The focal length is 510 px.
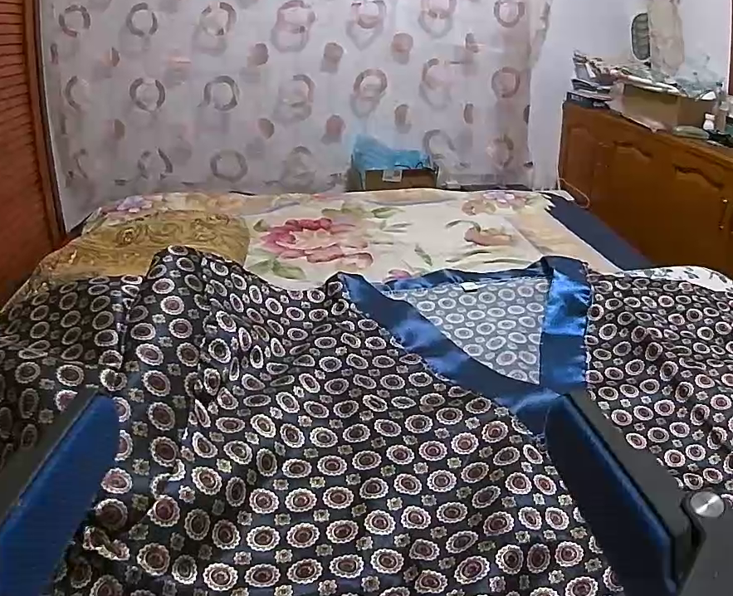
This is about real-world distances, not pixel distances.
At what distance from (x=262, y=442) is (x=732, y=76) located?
2.217 metres

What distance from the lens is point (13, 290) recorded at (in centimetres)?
93.2

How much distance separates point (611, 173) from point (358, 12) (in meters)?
1.268

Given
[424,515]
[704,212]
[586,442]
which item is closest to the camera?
[586,442]

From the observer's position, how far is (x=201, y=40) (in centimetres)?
181.1

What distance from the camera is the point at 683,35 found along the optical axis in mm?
1736

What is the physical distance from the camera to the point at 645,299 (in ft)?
1.422

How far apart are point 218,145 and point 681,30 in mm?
2147

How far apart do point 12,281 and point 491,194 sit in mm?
1403

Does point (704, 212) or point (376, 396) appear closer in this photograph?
point (376, 396)

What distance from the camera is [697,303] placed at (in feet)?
1.369

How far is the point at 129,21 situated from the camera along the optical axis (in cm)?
169.9

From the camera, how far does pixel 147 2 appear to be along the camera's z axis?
1.684 metres

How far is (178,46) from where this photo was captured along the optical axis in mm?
1800

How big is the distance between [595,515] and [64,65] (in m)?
2.328

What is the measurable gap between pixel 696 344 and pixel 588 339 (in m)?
0.107

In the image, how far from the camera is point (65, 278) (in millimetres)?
359

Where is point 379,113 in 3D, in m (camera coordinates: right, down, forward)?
(0.063, -0.794, 2.101)

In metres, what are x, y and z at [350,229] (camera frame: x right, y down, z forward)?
(-0.041, -0.180, 1.335)

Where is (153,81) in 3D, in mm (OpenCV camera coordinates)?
(-884, -888, 1846)

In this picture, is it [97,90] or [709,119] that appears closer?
[709,119]

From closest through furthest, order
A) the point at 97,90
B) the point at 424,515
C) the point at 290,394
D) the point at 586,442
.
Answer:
1. the point at 586,442
2. the point at 424,515
3. the point at 290,394
4. the point at 97,90

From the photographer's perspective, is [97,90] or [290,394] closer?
[290,394]
